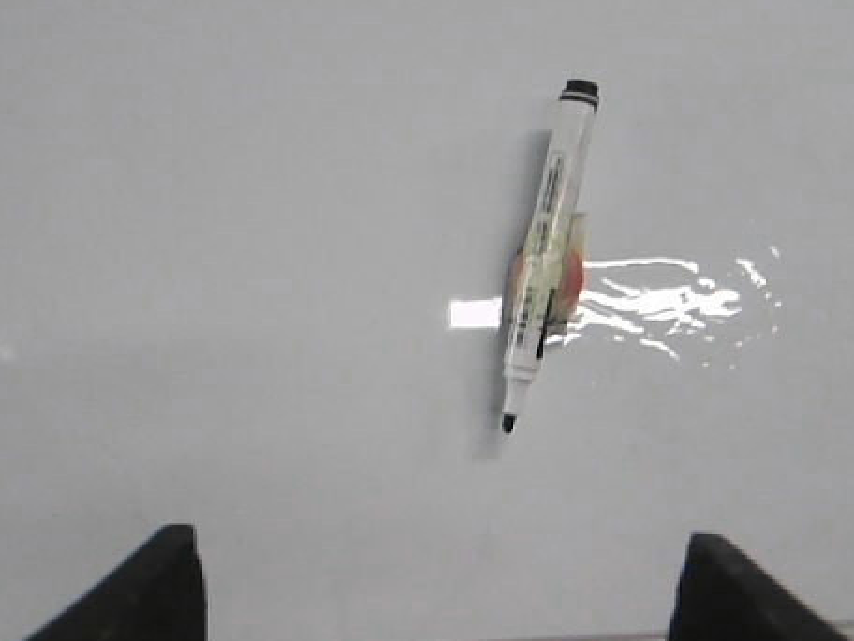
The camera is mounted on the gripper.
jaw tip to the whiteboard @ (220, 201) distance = 28 cm
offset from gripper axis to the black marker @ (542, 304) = 4 cm to the right, 4 cm down
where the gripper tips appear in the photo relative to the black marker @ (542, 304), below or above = below
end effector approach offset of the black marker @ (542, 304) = 24 cm
